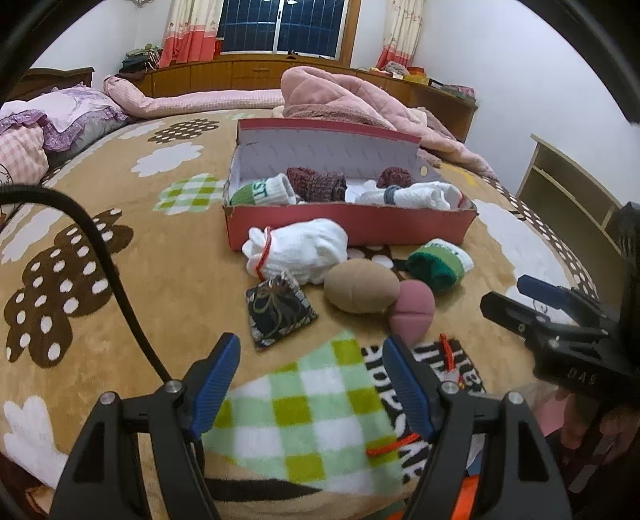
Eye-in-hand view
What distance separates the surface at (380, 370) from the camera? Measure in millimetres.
roughly 154 millimetres
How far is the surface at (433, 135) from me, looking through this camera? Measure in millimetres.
roughly 538 millimetres
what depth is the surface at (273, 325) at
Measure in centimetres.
roughly 15.4 centimetres
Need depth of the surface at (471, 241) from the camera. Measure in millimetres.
roughly 278 millimetres
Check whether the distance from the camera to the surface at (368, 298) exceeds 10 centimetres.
yes
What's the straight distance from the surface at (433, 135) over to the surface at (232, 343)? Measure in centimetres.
roughly 70.9 centimetres
